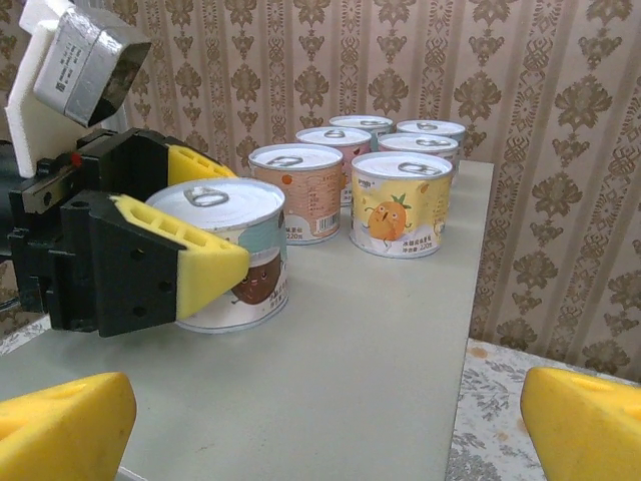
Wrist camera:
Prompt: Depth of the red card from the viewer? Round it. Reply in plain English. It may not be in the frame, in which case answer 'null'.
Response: null

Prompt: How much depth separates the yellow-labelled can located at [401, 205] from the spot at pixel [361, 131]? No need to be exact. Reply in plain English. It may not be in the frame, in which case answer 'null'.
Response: The depth gap between the yellow-labelled can located at [401, 205] and the farther spot at pixel [361, 131] is 132 mm.

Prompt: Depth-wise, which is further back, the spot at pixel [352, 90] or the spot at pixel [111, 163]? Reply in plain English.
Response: Between the spot at pixel [352, 90] and the spot at pixel [111, 163], the one lying at greater depth is the spot at pixel [352, 90].

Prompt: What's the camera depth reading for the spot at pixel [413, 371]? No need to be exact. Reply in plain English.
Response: Measured from the camera, the spot at pixel [413, 371] is 186 mm away.

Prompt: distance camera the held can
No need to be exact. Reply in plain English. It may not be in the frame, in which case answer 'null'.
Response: In camera coordinates, the held can has a depth of 192 mm.

